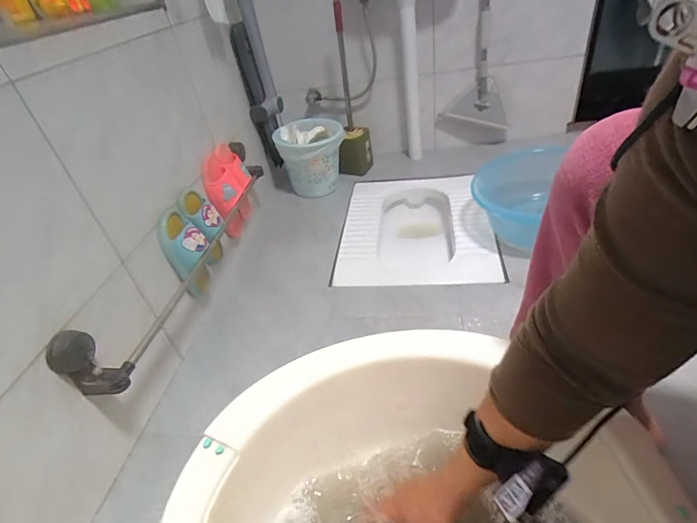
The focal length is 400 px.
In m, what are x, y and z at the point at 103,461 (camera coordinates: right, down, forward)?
(-0.400, 0.326, 0.653)

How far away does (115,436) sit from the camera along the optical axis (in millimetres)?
677

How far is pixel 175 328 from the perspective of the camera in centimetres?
87.6

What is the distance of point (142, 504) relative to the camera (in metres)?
0.643

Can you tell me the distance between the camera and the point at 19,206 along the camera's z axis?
0.538 metres

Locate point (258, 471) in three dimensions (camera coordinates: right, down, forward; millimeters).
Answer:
(-118, 276, 525)

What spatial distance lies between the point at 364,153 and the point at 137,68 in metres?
0.815

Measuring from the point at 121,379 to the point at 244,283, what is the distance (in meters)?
0.472

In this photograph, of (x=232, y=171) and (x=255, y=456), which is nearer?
(x=255, y=456)

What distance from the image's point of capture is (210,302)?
39.11 inches

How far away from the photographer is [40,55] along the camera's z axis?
0.580 metres

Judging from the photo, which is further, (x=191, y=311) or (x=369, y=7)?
(x=369, y=7)

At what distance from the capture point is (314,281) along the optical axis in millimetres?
1116

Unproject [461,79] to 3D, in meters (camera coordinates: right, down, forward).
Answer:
(0.400, -0.645, 1.416)

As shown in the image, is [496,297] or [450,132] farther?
[450,132]

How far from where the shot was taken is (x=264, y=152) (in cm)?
136.1

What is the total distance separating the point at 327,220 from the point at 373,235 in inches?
7.73

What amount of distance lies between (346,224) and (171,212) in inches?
21.55

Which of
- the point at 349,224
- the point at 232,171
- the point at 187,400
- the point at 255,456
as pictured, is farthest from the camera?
the point at 349,224

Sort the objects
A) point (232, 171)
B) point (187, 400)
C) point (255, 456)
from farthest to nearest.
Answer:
1. point (232, 171)
2. point (187, 400)
3. point (255, 456)

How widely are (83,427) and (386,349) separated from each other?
48.1cm

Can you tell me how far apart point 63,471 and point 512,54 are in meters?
1.542

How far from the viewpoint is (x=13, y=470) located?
0.512 meters
